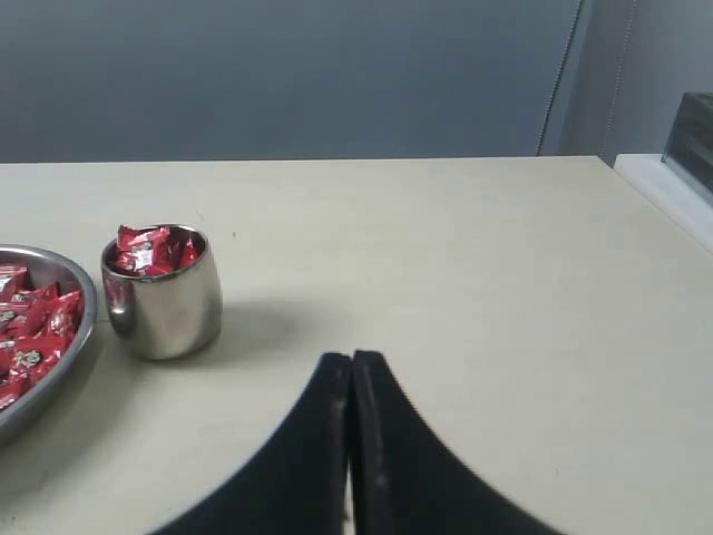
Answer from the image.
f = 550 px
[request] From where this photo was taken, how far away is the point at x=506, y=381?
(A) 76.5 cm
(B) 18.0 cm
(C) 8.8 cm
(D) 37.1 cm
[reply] D
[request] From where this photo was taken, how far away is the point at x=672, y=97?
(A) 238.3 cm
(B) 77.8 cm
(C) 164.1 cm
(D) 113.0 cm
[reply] B
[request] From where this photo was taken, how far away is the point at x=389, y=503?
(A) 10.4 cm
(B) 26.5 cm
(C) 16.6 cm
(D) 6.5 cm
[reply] D
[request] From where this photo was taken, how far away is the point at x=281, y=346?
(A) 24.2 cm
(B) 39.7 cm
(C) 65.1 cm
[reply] B
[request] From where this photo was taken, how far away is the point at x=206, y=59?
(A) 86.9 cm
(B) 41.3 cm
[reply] A
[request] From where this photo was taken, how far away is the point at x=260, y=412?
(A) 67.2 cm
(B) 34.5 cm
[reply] B
